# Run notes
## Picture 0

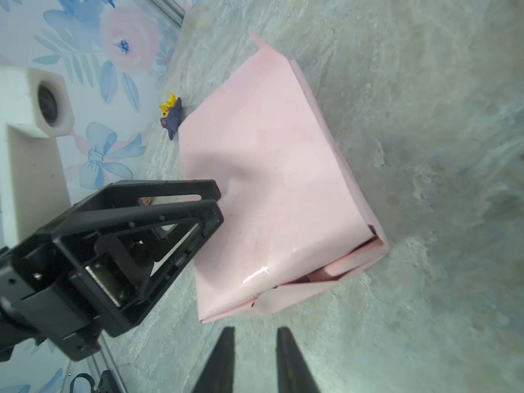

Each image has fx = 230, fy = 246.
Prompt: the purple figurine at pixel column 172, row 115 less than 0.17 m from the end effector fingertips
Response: no

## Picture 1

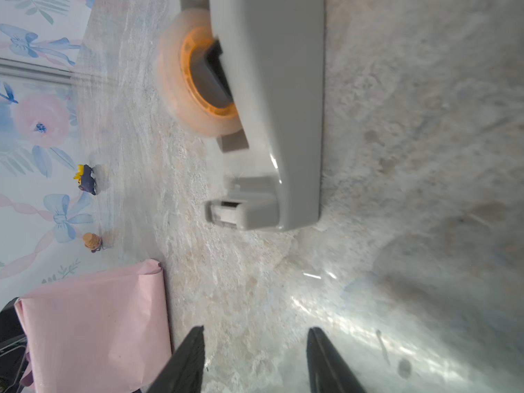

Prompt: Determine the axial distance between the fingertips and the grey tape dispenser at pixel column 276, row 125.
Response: about 0.037 m

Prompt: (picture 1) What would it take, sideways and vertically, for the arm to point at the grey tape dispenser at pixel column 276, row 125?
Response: right 0.010 m, up 0.073 m

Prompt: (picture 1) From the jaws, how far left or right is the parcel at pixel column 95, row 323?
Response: left 0.176 m

